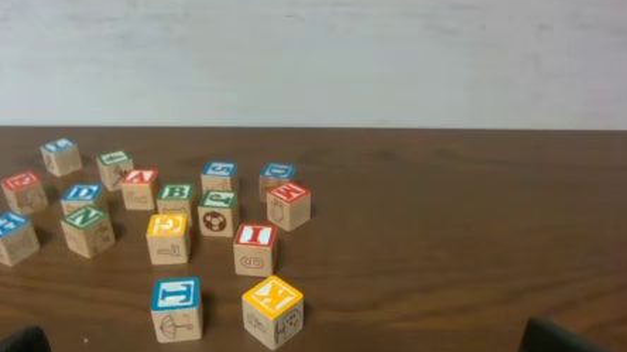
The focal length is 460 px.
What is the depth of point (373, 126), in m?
0.62
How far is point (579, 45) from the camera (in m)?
0.55
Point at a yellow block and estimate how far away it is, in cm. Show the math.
Location: (274, 294)
Endpoints: (256, 309), (289, 284)
Apparent span = sqrt((289 - 256)**2 + (309 - 284)**2) = 41 px
Real span ~ 2.9 cm
Distance = focal length * real span / apparent span = 460 * 2.9 / 41 = 32.5 cm
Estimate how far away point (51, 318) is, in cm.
33.1
